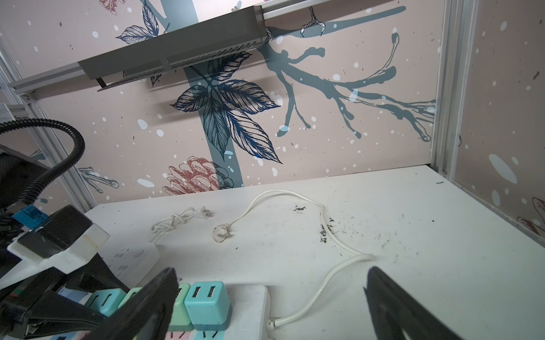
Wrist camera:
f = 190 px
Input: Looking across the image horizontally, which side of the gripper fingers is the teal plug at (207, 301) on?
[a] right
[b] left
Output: [b]
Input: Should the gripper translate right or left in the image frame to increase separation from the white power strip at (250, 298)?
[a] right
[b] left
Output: [a]
